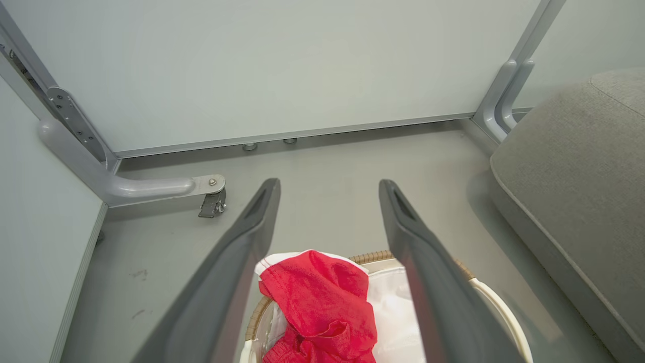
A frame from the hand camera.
**Depth of the point at (296, 232) from the viewer? A rough figure will do. Say it as you would aloud.**
Five hundred three millimetres.

**how far the point at (468, 144) from the point at (407, 95)
A rough figure will do. Say it as you would aloud.**
Two hundred eighty-one millimetres.

**What's the depth of the point at (292, 324) in this frame? A rough figure will do. Say it as you would aloud.**
Two hundred sixty millimetres.

**In three-dimensional space, how far apart are the point at (332, 299) and the point at (296, 232)? A rough figure will do. Say it as you would aloud.**
Two hundred thirty-nine millimetres.

**How far would I have to move to get from the point at (65, 221) to the point at (81, 269) in a straight line? A rough figure will do. Say it as you would aloud.**
Seventy-seven millimetres.

**Is the point at (81, 269) located more distant from the camera compared to the point at (468, 144)?**
No.

**What's the camera's distance to the point at (407, 95)? A rough figure will do. Say it as you would aloud.**
Five hundred ninety-five millimetres.

